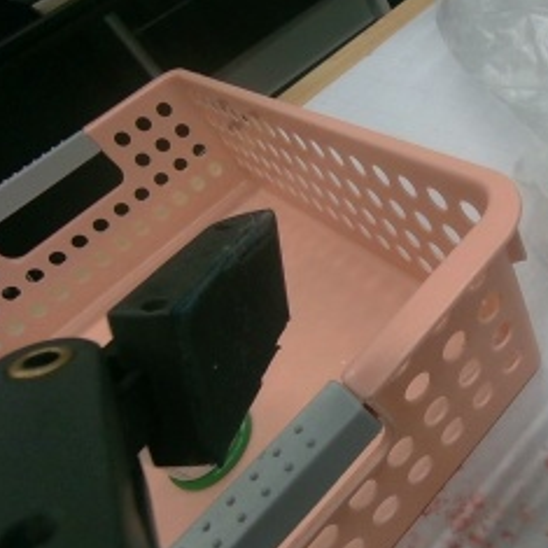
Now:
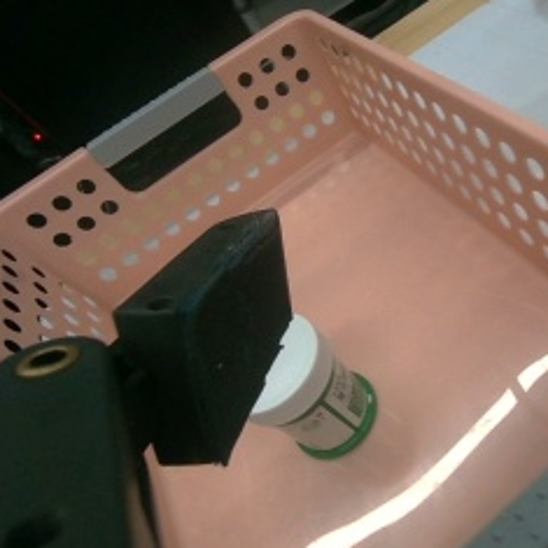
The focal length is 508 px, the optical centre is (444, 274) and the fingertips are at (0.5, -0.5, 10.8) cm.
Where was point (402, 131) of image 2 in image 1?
[285, 173]
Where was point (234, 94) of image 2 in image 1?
[112, 153]
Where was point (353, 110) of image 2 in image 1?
[238, 160]
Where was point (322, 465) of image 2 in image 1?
[191, 495]
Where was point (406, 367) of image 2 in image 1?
[281, 386]
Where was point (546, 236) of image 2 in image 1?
[416, 246]
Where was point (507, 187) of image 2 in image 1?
[371, 204]
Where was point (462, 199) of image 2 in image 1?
[349, 229]
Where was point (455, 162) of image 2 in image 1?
[330, 191]
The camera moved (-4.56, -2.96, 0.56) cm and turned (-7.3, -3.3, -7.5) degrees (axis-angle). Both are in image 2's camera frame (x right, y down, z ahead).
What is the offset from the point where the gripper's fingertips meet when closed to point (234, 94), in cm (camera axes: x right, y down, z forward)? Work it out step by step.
In image 1: (112, 153)
Lens distortion: small
Without the rotation = (112, 153) rotated by (7.3, 3.3, 7.5) degrees = (161, 46)
Shift in x = 161 - 234 = -73 px
Pixels from centre = 161 - 444 = -283 px
Depth = (focal length · move right - pixels from centre · move ahead) / shift = (508 · (-4.56) - (-283) · 0.56) / (-73) = (-2316.48 - (-158.48)) / (-73) = -2158 / (-73) = 29.6 cm
Right of the camera = (x - centre x) · depth / focal length = (234 - 444) · 29.6 / 508 = -12.2 cm
Down from the camera = (y - centre y) · depth / focal length = (94 - 274) · 29.6 / 508 = -10.5 cm
Offset = (right, down, depth) - fingertips = (-12.2, -10.5, 29.6) - (0.5, -0.5, 10.8) = (-12.7, -10.0, 18.8) cm
Would closing now pinch that exact spot? no
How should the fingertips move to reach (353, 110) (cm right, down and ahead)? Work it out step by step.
In image 1: (238, 160)
Lens distortion: small
Without the rotation = (238, 160) rotated by (7.3, 3.3, 7.5) degrees = (285, 68)
Shift in x = 285 - 353 = -68 px
Pixels from centre = 285 - 444 = -159 px
Depth = (focal length · move right - pixels from centre · move ahead) / shift = (508 · (-4.56) - (-159) · 0.56) / (-68) = (-2316.48 - (-89.04)) / (-68) = -2227.44 / (-68) = 32.8 cm
Right of the camera = (x - centre x) · depth / focal length = (353 - 444) · 32.8 / 508 = -5.9 cm
Down from the camera = (y - centre y) · depth / focal length = (110 - 274) · 32.8 / 508 = -10.6 cm
Offset = (right, down, depth) - fingertips = (-5.9, -10.6, 32.8) - (0.5, -0.5, 10.8) = (-6.4, -10.1, 22.0) cm
Would closing now pinch that exact spot? no
